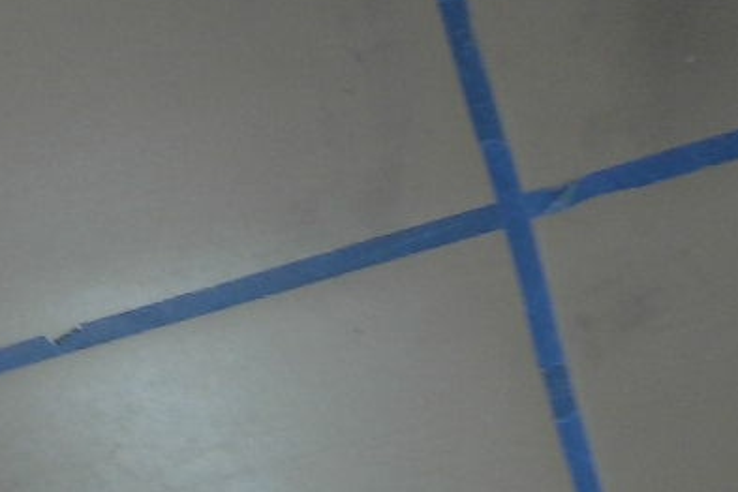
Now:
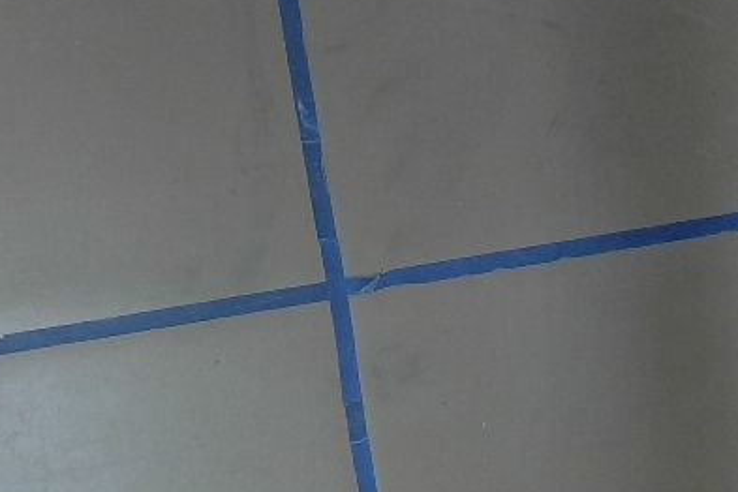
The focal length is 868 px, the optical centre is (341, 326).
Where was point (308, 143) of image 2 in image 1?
[450, 1]
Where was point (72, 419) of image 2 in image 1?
[182, 423]
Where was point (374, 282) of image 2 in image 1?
[567, 195]
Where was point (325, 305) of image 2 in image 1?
[499, 236]
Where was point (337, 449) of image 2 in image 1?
[535, 431]
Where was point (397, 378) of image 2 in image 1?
[614, 326]
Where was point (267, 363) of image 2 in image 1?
[426, 325]
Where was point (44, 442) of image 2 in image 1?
[153, 453]
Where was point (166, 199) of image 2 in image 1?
[259, 116]
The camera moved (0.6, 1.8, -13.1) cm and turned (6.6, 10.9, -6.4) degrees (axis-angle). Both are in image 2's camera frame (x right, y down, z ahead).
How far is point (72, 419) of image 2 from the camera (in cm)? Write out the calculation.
Same point in image 1: (182, 423)
Lens distortion: small
With the camera's turn undone = (182, 423) rotated by (-6.6, -10.9, 6.4) degrees = (-19, 505)
Parallax in x = -19 - 72 = -91 px
Pixels from centre = -19 - 341 = -360 px
Depth = (focal length * move right - pixels from centre * move ahead) / parallax = (868 * 0.6 - (-360) * (-13.1)) / (-91) = (520.8 - 4716) / (-91) = -4195.2 / (-91) = 46.1 cm
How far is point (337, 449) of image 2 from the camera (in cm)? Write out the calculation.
Same point in image 1: (535, 431)
Lens distortion: small
With the camera's turn undone = (535, 431) rotated by (-6.6, -10.9, 6.4) degrees = (351, 543)
Parallax in y = 543 - 449 = 94 px
Pixels from centre = 543 - 326 = 217 px
Depth = (focal length * move down - pixels from centre * move ahead) / parallax = (868 * 1.8 - 217 * (-13.1)) / 94 = (1562.4 - (-2842.7)) / 94 = 4405.1 / 94 = 46.9 cm
